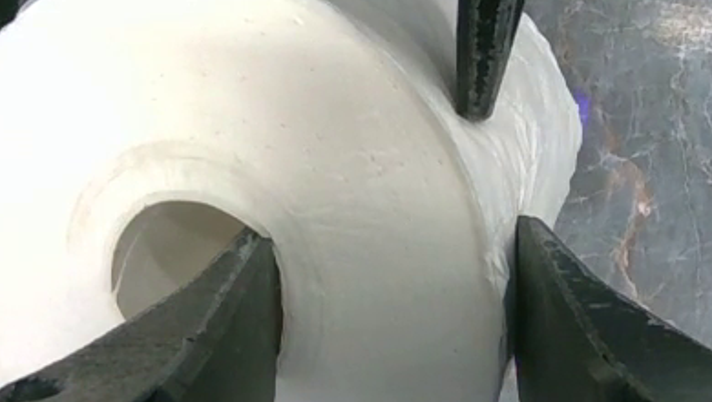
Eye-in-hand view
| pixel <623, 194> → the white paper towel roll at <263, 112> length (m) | 0.27 |
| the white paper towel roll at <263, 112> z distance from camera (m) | 0.13 |
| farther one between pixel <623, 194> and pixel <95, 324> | pixel <623, 194> |
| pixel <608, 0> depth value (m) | 0.36 |
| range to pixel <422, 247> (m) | 0.12 |
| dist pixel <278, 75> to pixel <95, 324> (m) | 0.06 |
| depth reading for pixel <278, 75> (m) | 0.12 |
